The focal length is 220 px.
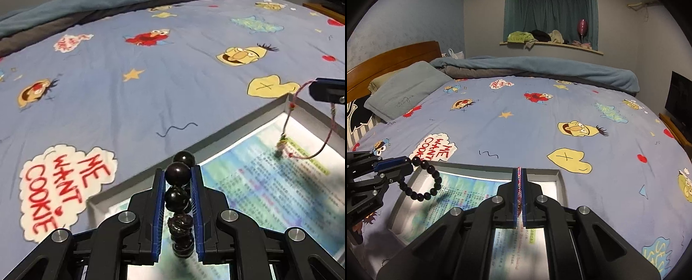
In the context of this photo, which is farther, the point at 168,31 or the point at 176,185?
the point at 168,31

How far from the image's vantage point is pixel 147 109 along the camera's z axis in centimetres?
34.8

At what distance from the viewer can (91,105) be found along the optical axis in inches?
14.75

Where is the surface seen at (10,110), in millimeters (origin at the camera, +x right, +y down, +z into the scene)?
(-370, -58, 400)

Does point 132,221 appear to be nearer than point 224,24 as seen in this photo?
Yes

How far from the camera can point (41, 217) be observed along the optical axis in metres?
0.22

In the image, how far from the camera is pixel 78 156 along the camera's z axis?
0.952 feet

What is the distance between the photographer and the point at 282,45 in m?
0.46

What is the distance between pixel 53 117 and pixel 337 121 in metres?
0.48

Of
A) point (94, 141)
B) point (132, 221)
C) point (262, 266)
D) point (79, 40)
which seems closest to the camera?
point (262, 266)

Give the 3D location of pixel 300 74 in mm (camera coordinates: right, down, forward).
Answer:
(252, -124, 364)

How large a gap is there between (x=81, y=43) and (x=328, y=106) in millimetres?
694

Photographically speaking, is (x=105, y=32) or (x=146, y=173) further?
(x=105, y=32)

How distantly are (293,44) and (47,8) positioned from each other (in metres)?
0.96

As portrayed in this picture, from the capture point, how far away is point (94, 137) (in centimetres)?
31.4

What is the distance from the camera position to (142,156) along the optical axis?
0.28m

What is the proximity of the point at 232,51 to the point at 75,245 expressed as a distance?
1.609 ft

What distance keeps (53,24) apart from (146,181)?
2.817 ft

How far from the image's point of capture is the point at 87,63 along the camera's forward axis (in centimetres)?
50.2

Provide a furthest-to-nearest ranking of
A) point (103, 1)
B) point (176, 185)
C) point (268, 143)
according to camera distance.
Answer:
point (103, 1), point (268, 143), point (176, 185)

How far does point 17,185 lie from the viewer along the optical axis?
0.841 ft

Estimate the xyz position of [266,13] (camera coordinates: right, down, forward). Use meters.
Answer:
(0.345, -0.458, 0.652)

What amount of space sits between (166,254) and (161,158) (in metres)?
0.12
